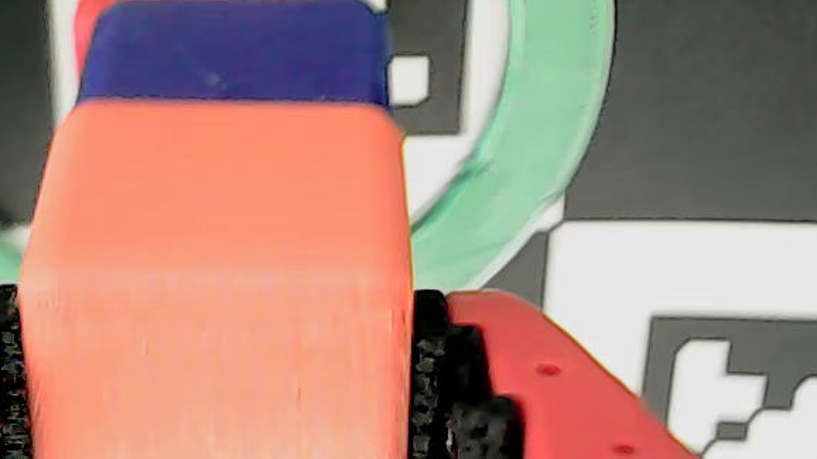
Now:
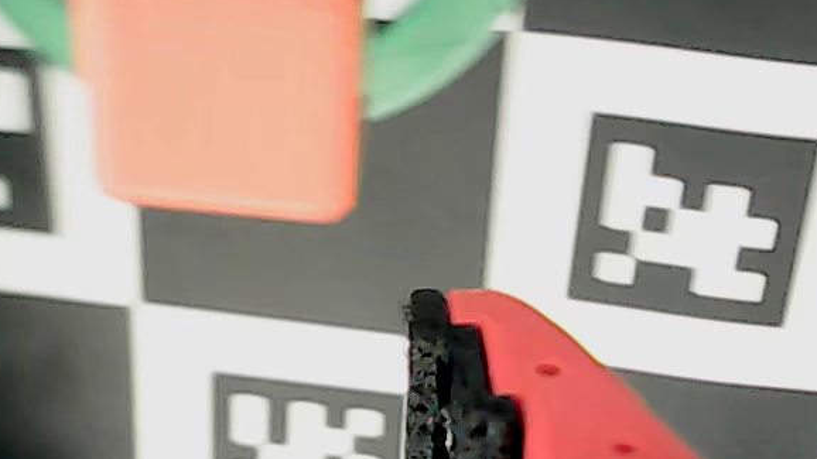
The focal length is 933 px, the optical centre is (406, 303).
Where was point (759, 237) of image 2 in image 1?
out of view
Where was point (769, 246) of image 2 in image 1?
out of view
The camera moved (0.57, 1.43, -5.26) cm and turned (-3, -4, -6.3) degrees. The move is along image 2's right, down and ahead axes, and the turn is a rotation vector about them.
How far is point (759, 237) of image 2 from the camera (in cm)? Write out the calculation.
Same point in image 1: out of view, so can't triangulate
Estimated depth ≈ 15.7 cm
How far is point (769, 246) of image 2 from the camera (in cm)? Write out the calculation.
Same point in image 1: out of view, so can't triangulate
Estimated depth ≈ 15.8 cm
